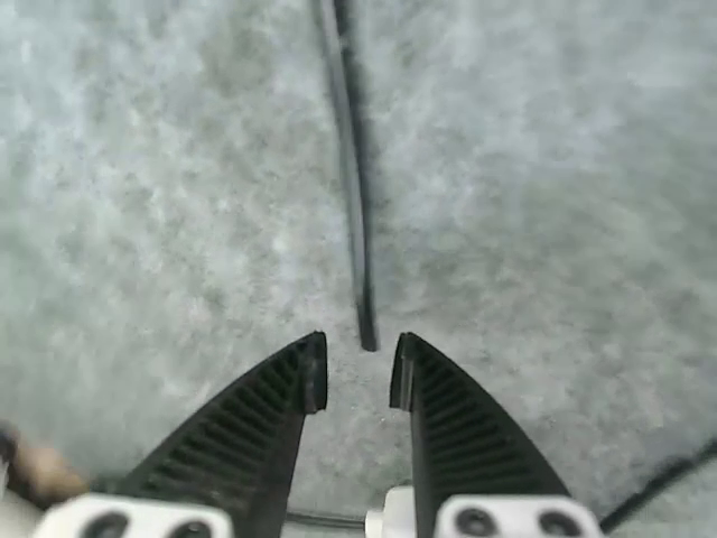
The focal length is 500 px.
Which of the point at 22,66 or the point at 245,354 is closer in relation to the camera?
the point at 22,66

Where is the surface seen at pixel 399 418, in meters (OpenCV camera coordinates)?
(0.009, 0.047, 0.160)

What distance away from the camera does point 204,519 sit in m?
0.072

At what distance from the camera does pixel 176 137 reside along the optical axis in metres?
0.121

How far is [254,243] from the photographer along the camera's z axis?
0.439 ft

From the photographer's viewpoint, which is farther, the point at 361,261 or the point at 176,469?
the point at 361,261

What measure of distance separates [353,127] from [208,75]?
0.034 m

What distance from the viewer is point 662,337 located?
12.8 centimetres

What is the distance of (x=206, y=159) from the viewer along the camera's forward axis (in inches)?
4.84

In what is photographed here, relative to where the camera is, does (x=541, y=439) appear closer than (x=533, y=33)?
No

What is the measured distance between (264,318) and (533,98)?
0.303 ft

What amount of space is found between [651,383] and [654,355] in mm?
10

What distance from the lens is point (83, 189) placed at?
0.440 ft

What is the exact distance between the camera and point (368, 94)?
108 mm

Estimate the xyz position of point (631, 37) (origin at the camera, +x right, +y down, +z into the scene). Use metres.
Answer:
(0.048, -0.043, 0.094)

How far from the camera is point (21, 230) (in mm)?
145

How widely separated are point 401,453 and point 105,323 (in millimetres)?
104
